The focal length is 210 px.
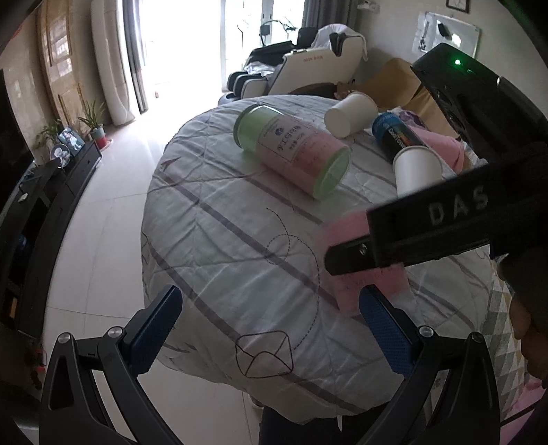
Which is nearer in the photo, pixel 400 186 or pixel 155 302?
pixel 155 302

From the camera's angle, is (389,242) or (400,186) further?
(400,186)

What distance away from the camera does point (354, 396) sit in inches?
4.42

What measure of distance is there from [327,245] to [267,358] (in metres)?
0.097

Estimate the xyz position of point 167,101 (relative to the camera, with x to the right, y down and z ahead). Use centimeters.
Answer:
(-133.2, -154.4, 214.5)

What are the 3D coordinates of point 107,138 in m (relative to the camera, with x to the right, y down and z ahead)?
(-1.720, -0.880, 1.584)

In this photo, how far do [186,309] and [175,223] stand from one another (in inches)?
3.41

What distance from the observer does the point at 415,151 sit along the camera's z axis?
0.704 feet

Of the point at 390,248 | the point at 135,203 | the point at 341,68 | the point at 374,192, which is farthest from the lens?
the point at 341,68

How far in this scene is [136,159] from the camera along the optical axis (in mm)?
1391

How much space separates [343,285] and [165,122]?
2.246 metres

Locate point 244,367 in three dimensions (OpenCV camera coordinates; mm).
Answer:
(-21, 106, 129)

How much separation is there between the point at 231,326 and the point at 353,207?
0.571 ft

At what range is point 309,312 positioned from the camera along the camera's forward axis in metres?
0.153

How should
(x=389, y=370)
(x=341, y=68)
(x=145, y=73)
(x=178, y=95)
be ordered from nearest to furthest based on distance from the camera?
(x=389, y=370)
(x=341, y=68)
(x=145, y=73)
(x=178, y=95)

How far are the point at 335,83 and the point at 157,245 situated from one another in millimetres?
2060

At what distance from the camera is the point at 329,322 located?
148mm

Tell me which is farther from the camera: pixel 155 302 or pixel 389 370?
pixel 389 370

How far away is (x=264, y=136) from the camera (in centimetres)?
21.8

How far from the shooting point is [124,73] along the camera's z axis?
1.425 metres

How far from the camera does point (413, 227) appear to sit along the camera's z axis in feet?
0.215

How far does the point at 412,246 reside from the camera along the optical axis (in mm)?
66

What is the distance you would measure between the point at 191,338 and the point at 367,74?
2708mm
